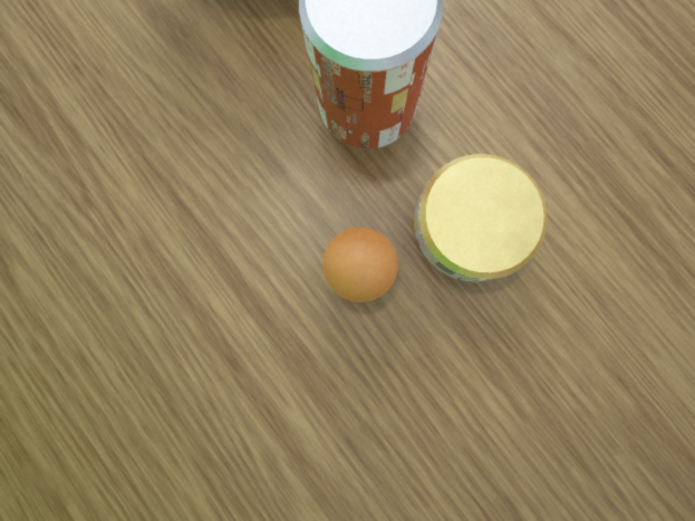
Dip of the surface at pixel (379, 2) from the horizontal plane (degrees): 0 degrees
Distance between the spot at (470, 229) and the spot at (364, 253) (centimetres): 7.3 centimeters
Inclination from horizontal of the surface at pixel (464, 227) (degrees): 0 degrees
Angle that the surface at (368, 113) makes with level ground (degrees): 90 degrees
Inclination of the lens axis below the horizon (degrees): 83 degrees
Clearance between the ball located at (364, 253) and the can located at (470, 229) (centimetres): 2.0 centimeters
